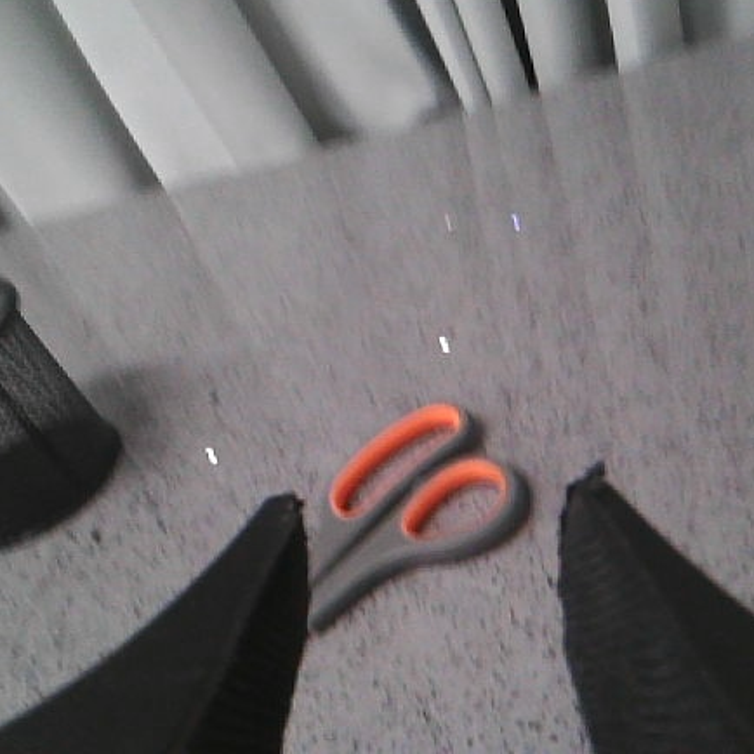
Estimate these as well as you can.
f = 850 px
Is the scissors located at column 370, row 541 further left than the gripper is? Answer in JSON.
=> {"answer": true}
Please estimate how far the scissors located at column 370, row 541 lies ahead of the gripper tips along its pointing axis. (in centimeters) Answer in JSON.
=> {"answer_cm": 16.9}
